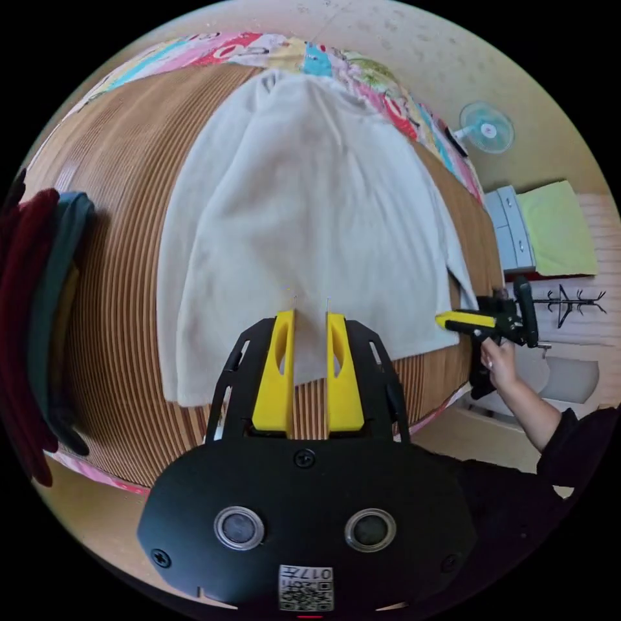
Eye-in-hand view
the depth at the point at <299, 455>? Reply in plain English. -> From where the picture was taken, the point at <299, 455> is about 4.7 cm away.
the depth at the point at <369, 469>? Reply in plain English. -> From where the picture was taken, the point at <369, 469> is about 4.2 cm away.
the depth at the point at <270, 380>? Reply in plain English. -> From where the picture was taken, the point at <270, 380> is about 7.8 cm away.
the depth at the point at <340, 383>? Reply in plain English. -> From where the picture was taken, the point at <340, 383> is about 7.7 cm away.
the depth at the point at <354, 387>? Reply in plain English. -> From where the picture was taken, the point at <354, 387> is about 7.6 cm away.
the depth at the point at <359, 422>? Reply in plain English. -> From where the picture was taken, the point at <359, 422> is about 6.2 cm away.
